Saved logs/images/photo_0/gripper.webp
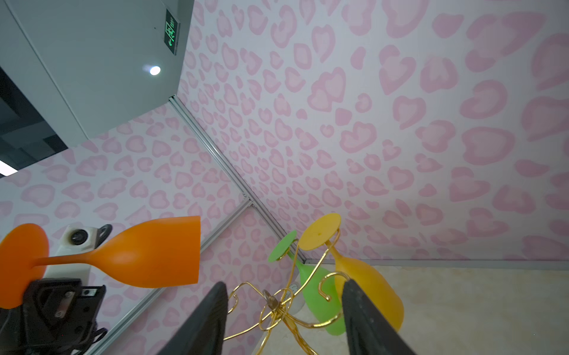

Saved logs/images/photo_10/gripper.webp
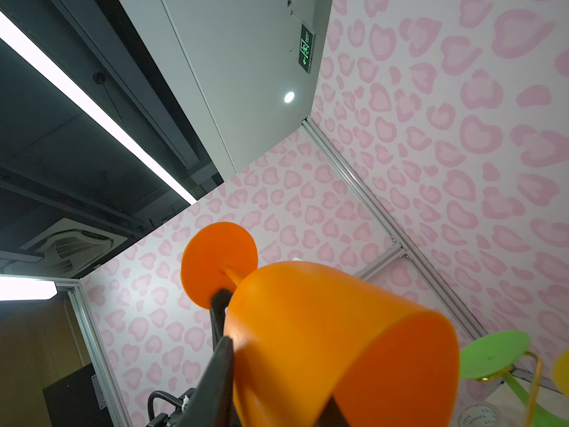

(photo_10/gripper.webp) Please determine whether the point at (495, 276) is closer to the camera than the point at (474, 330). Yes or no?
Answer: yes
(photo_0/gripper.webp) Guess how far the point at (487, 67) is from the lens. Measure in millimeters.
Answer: 304 millimeters
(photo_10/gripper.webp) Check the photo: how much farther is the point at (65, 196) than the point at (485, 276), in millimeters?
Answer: 1509 millimeters
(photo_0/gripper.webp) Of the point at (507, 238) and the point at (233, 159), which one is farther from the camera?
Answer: the point at (233, 159)
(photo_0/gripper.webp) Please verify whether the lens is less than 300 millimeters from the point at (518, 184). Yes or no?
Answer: no
